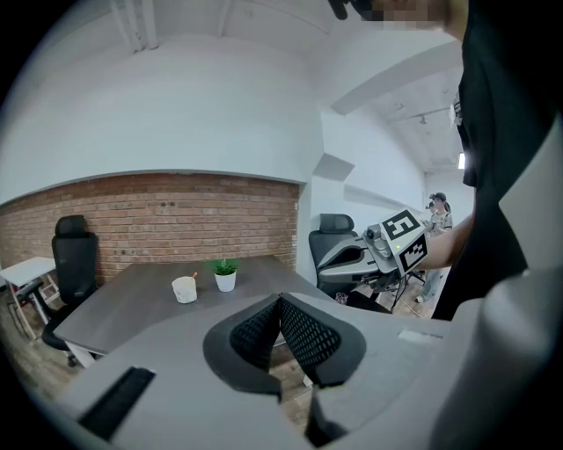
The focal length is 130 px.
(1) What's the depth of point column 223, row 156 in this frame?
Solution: 31.8 in.
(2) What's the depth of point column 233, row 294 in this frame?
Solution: 22.3 in.
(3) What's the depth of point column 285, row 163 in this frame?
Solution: 39.7 in.
